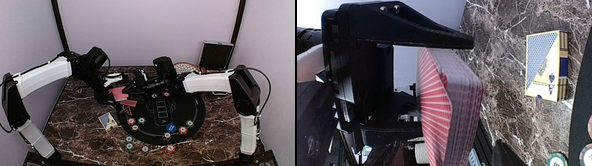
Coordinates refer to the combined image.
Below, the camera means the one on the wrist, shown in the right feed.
**Does the end effector have to travel left to line up with the blue-and-gold card box near 546,64?
(1) No
(2) Yes**
(1)

**How far does the blue-and-gold card box near 546,64 lie from the point of view of this shot?
(1) 4.8 inches
(2) 2.5 inches
(3) 16.7 inches
(4) 8.9 inches**
(4)

